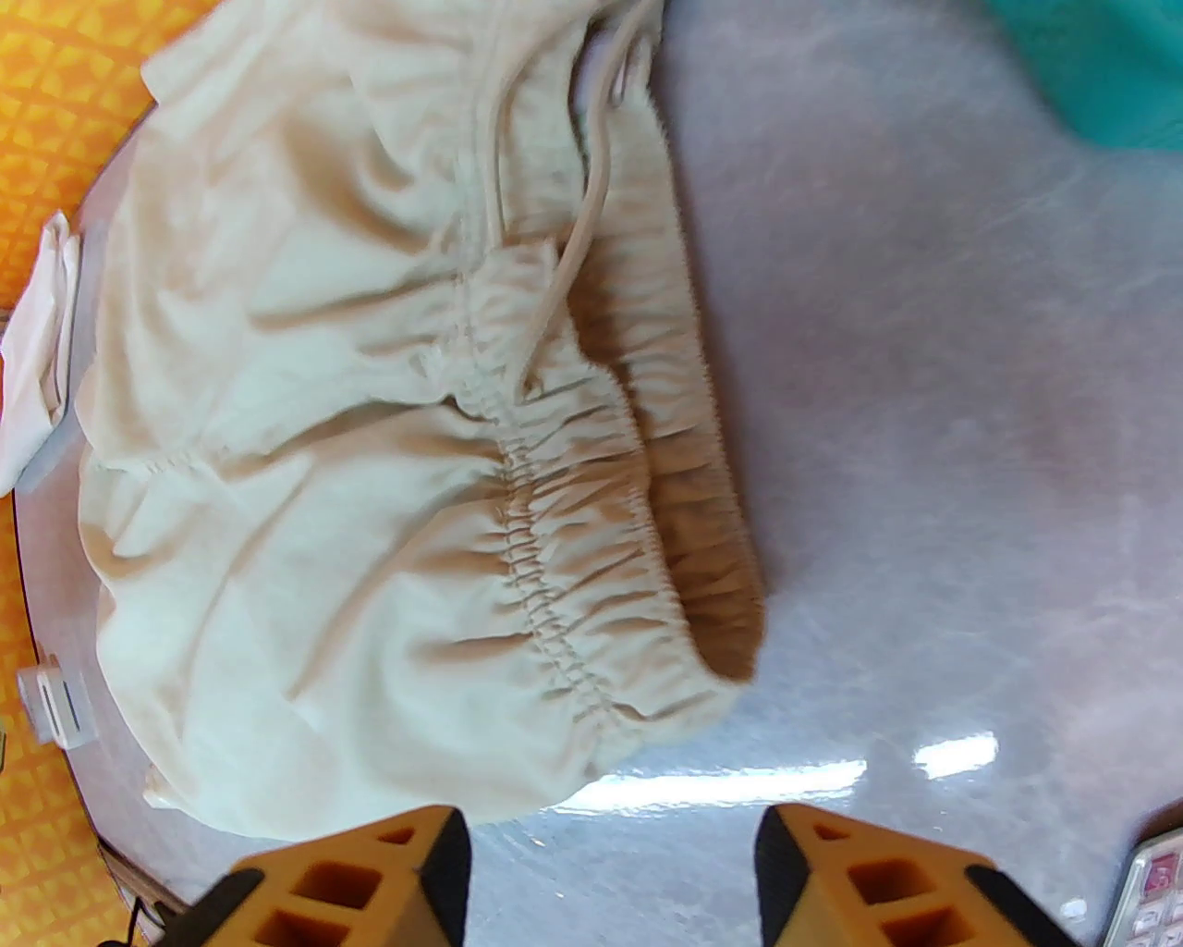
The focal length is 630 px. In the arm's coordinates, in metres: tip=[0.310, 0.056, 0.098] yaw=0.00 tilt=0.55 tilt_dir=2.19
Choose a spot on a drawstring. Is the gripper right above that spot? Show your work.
Drawstring: pixel (597, 123)
Going straight down, the gripper lands at: (691, 697)
Error right in the picture: about -0.030 m
Error up in the picture: about 0.170 m
Picture right, in the arm's axes = (cos(yaw), sin(yaw)) = (cos(0.00), sin(0.00)) = (1.000, 0.000)
Picture up, in the arm's axes = (-sin(yaw), cos(yaw)) = (0.000, 1.000)
Move = error right * picture right + error up * picture up = -0.030 * (1.000, 0.000) + 0.170 * (0.000, 1.000) = (-0.030, 0.170) m
New position = tip + move = (0.310, 0.056) + (-0.030, 0.170) = (0.280, 0.226) m
Length of the move = sqrt((-0.030)^2 + 0.170^2) = 0.173 m
Lined up (within 0.02 m)? 0.173 >= 0.02, so no
